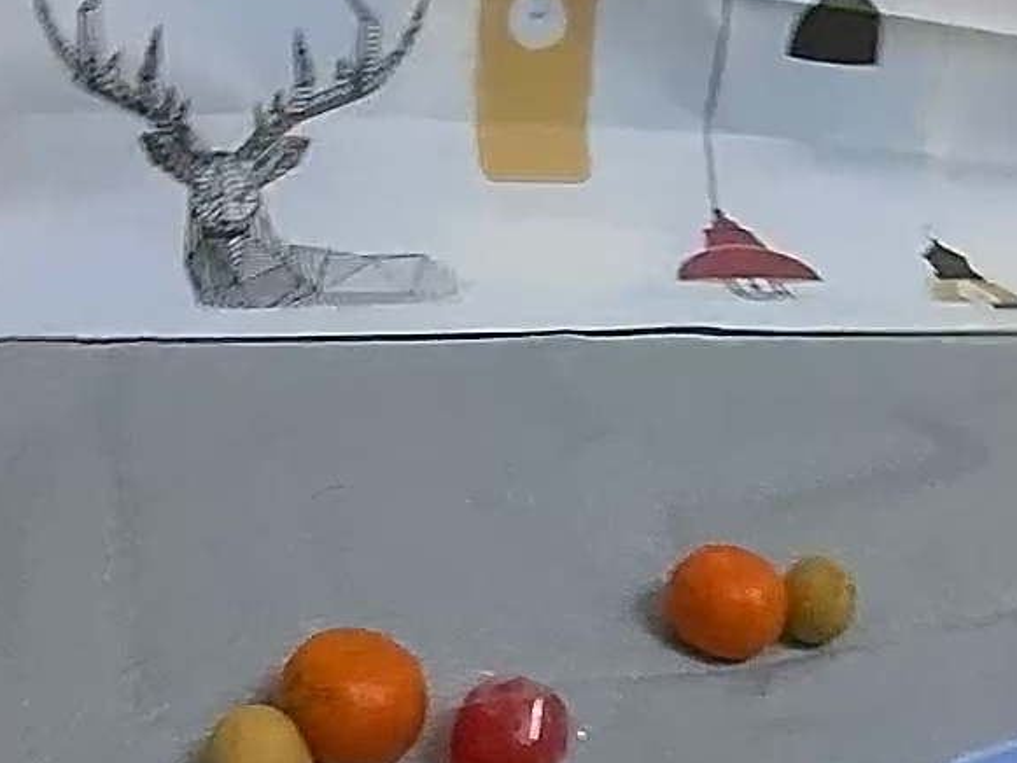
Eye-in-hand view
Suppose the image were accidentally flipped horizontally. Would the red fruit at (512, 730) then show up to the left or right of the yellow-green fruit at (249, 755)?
left

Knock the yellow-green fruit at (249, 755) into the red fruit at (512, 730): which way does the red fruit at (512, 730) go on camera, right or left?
right

